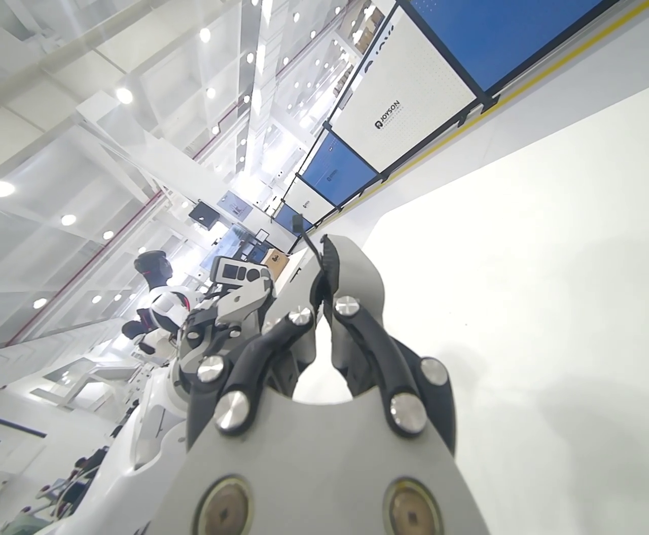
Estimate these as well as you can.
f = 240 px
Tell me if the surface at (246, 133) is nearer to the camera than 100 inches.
No
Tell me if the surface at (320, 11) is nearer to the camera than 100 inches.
No
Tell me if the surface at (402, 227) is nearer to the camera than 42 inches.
Yes
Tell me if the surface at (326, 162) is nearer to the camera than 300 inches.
Yes
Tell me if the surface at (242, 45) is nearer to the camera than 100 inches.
No
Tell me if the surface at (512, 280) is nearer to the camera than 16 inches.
Yes
